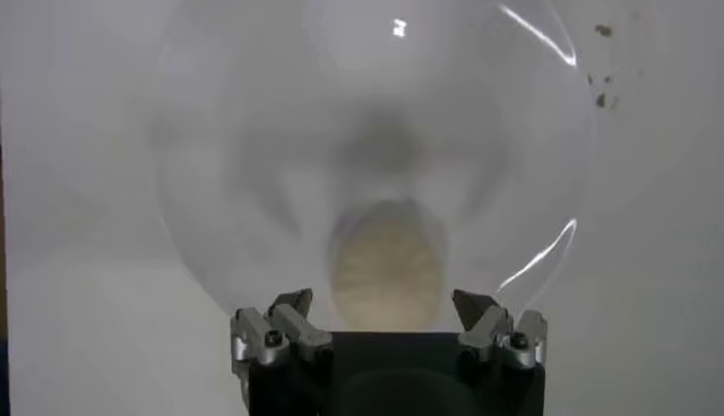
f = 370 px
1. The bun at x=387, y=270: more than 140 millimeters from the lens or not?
yes
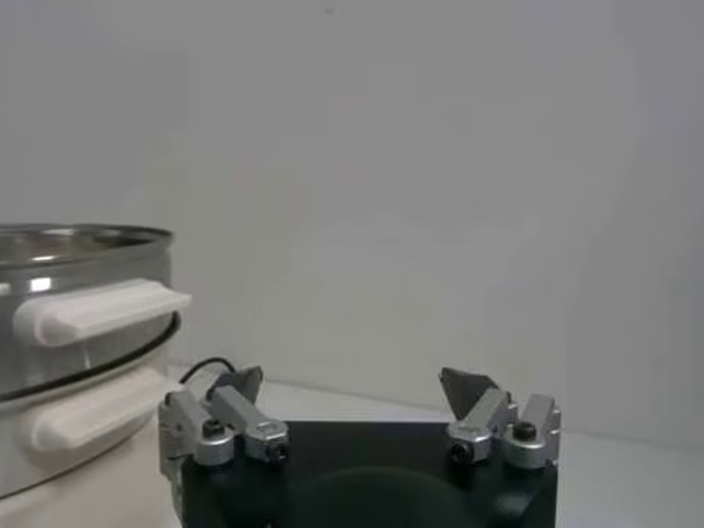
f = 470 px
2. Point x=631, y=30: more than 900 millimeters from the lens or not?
no
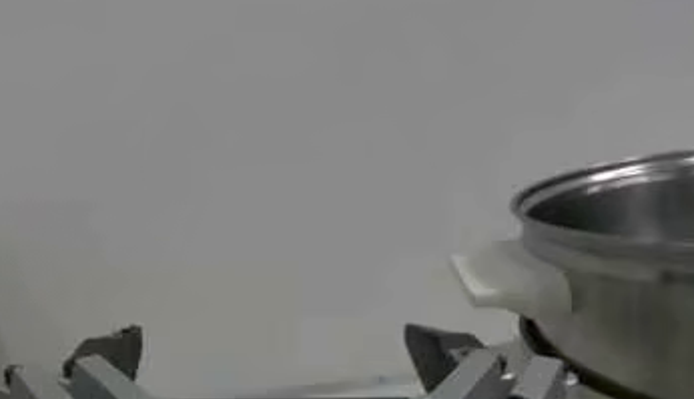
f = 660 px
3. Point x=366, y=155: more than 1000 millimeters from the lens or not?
no
